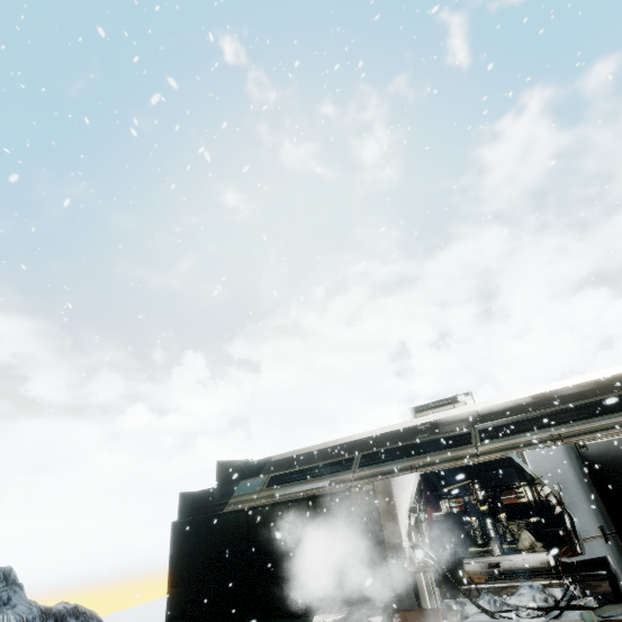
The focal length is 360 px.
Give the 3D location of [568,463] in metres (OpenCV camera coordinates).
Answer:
(5.33, 3.17, 7.42)

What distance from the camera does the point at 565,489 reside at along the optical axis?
7.17 meters

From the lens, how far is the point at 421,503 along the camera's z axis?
9212 mm

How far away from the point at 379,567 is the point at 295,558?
96.2 inches

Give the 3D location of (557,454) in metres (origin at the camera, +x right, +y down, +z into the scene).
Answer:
(5.14, 3.01, 7.49)

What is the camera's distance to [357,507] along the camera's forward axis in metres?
10.0

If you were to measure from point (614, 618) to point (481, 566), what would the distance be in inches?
307

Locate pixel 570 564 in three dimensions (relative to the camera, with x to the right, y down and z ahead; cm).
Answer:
(829, 807, 1161)

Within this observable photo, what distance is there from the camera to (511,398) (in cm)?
1124

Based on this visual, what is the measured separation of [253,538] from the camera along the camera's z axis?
1125cm

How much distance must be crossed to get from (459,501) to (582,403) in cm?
936

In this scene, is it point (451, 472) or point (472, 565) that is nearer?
point (472, 565)

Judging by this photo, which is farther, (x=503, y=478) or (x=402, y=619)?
(x=503, y=478)

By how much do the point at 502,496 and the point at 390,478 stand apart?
9027 mm

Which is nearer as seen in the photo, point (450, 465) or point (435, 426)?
point (450, 465)

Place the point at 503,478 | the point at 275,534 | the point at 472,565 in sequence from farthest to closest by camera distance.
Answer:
the point at 503,478 → the point at 472,565 → the point at 275,534

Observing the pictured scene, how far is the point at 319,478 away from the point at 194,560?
508 centimetres

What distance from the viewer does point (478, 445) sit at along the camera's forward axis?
916 cm

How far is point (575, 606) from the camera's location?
23.1 ft

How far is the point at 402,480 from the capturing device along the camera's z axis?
8.88m

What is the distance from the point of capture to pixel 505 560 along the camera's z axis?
12.7 metres

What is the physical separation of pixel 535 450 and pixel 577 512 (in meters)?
1.20

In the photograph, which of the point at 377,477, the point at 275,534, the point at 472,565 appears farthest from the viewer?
the point at 472,565
